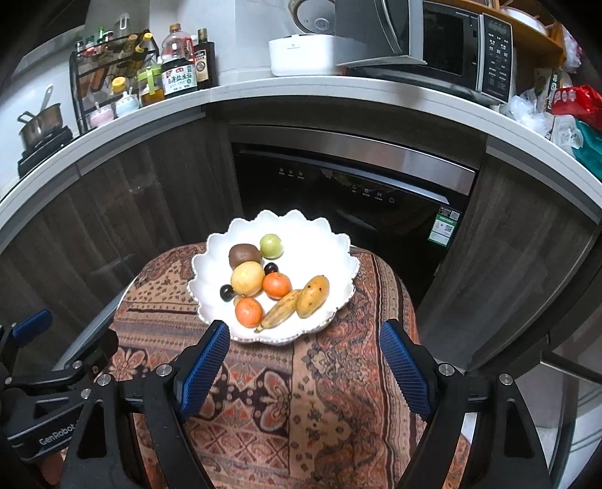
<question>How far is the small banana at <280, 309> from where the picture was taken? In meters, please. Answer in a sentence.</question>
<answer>Relative to the camera, the small banana at <280, 309> sits at a depth of 0.347 m.</answer>
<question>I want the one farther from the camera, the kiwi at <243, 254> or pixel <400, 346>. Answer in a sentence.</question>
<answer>Between the kiwi at <243, 254> and pixel <400, 346>, the greater distance from the camera belongs to the kiwi at <243, 254>.</answer>
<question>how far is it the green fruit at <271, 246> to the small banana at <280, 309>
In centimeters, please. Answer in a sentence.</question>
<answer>A straight line from the green fruit at <271, 246> to the small banana at <280, 309> would be 14.3 cm long.</answer>
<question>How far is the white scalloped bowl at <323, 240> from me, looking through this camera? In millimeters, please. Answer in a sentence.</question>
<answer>The camera is separated from the white scalloped bowl at <323, 240> by 445 mm.</answer>
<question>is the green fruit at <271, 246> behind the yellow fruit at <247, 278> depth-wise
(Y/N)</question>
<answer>Y</answer>
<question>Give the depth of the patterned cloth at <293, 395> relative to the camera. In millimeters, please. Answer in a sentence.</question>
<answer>The patterned cloth at <293, 395> appears at a camera distance of 282 mm.</answer>
